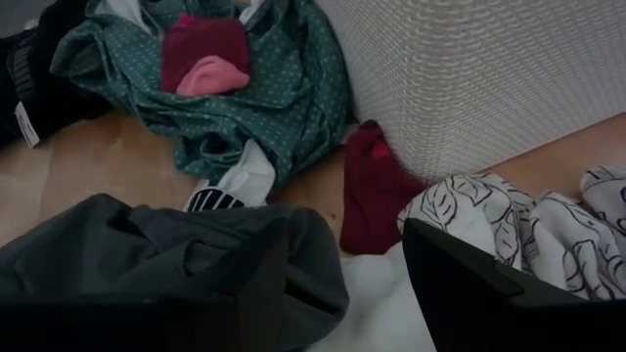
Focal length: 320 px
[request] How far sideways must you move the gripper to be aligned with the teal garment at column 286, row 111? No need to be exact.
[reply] 4 cm to the left
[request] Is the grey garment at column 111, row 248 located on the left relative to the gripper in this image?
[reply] yes
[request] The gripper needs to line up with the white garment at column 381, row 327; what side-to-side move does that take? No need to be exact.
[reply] 3 cm to the right
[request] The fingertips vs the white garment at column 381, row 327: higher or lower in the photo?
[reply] higher
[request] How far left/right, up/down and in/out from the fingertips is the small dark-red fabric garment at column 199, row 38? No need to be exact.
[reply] 11 cm to the left, then 7 cm up, then 20 cm forward
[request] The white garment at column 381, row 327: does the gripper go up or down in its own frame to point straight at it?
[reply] down
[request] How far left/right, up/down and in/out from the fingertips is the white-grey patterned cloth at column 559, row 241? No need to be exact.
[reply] 13 cm to the right, then 4 cm down, then 6 cm forward
